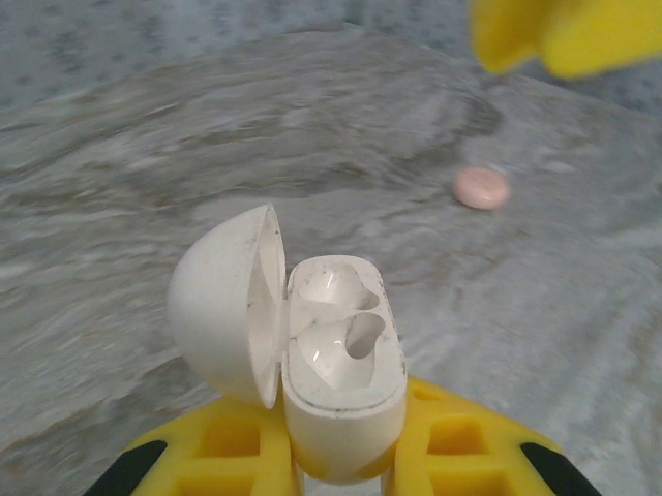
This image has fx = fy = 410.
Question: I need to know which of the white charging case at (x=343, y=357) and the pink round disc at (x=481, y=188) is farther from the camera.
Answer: the pink round disc

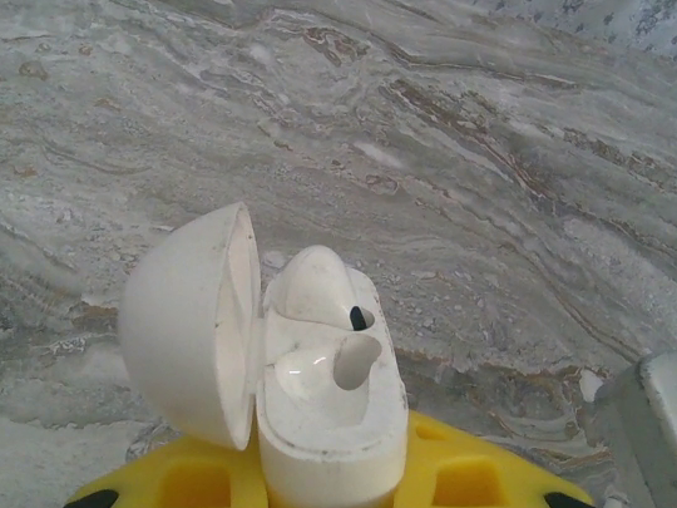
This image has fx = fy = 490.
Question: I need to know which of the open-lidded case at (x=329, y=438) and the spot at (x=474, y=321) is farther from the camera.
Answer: the spot at (x=474, y=321)

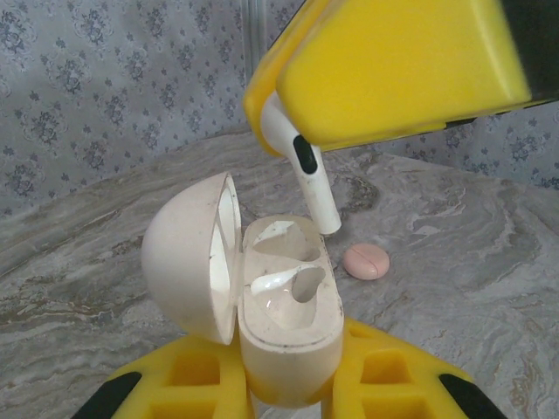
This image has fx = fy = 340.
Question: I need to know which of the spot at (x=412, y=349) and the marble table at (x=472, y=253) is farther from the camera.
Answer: the marble table at (x=472, y=253)

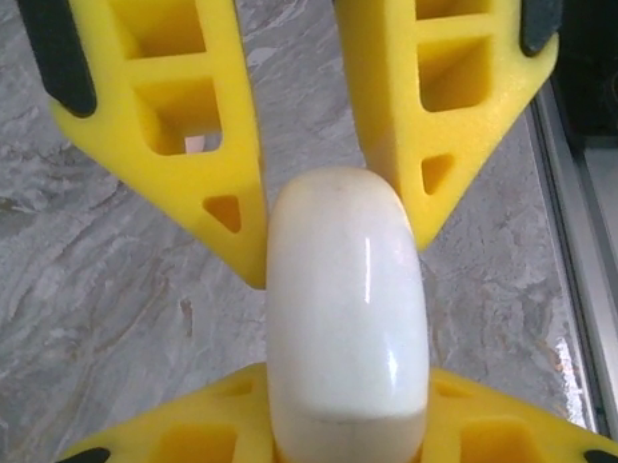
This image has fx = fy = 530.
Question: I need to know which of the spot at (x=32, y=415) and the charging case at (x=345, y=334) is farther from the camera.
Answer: the spot at (x=32, y=415)

